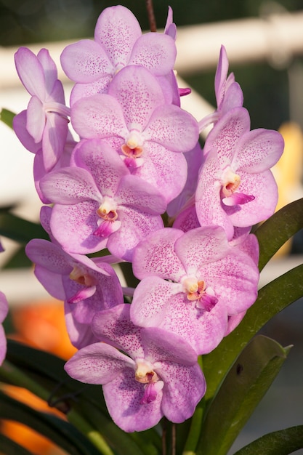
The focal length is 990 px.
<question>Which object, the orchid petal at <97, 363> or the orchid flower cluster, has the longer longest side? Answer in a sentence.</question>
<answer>It'd be the orchid flower cluster.</answer>
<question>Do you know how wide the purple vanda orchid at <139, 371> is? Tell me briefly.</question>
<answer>Probably around 87 mm.</answer>
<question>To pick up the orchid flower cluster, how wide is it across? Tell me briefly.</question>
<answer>Approximately 167 mm.</answer>
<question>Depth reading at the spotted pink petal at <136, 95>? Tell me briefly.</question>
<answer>Estimated at 652 mm.</answer>
